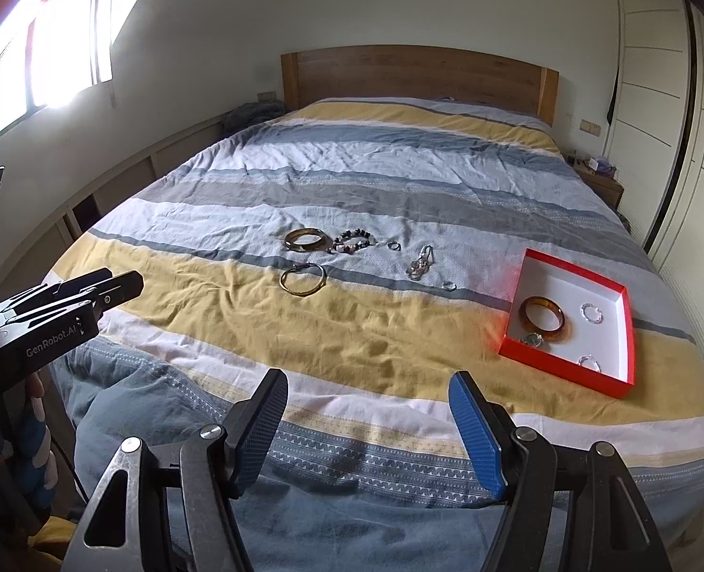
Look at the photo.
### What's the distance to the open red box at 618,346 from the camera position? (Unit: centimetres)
Its depth is about 30.1 centimetres.

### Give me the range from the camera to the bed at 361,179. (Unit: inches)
Approximately 29.6 inches.

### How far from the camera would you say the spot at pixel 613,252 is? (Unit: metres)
Its depth is about 0.476 metres.

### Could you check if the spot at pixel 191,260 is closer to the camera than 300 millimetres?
no

